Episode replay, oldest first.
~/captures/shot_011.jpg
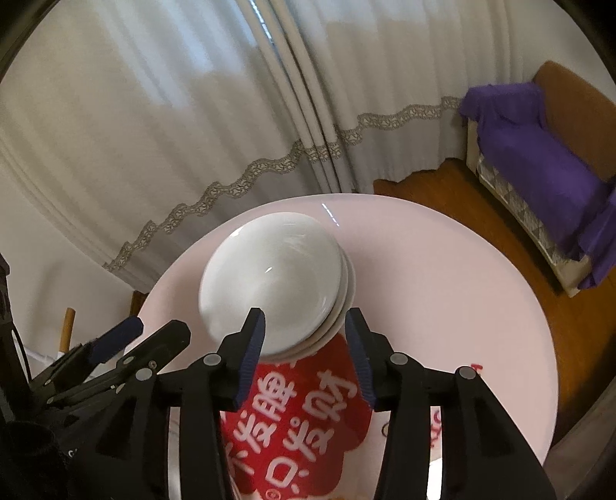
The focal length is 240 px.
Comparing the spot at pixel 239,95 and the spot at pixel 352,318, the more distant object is the spot at pixel 239,95.
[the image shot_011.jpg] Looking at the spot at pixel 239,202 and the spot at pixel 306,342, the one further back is the spot at pixel 239,202.
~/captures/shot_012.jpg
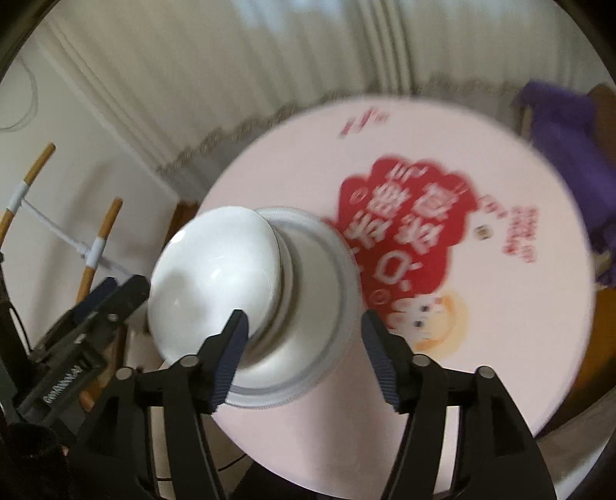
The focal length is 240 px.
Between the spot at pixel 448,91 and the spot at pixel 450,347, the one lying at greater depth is the spot at pixel 448,91.
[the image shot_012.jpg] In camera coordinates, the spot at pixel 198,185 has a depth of 133.5 centimetres.
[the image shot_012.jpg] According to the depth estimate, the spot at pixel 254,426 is 18.7 centimetres from the camera.
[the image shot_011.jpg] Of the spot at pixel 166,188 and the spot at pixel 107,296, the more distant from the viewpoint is the spot at pixel 107,296.
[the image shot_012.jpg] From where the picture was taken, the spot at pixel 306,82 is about 79.7 centimetres away.
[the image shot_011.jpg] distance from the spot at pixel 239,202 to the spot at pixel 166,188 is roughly 33.0 centimetres
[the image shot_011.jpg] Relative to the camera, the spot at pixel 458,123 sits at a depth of 86.8 centimetres.
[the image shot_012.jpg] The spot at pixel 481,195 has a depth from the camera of 21.1 centimetres.
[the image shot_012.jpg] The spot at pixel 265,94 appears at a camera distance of 84.4 centimetres.
